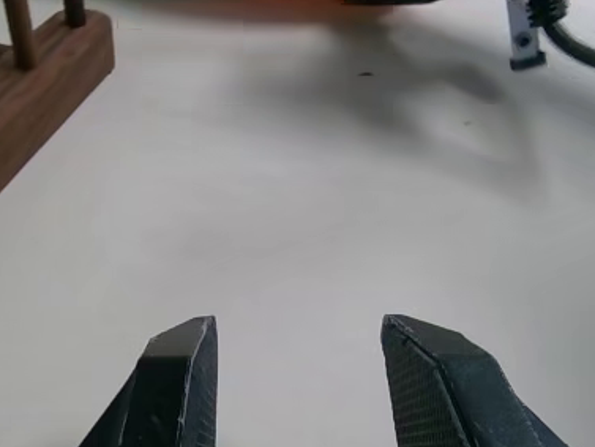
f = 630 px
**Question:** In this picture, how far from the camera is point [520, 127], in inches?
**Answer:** Point [520, 127] sits about 10.4 inches away.

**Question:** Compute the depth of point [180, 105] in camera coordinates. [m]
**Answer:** That's 0.246 metres.

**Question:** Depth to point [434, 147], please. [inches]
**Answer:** 9.6 inches from the camera.

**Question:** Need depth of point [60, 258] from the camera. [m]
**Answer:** Depth: 0.174 metres.

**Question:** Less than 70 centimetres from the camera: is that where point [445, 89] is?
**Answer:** yes

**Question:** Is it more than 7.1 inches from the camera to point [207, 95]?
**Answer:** yes

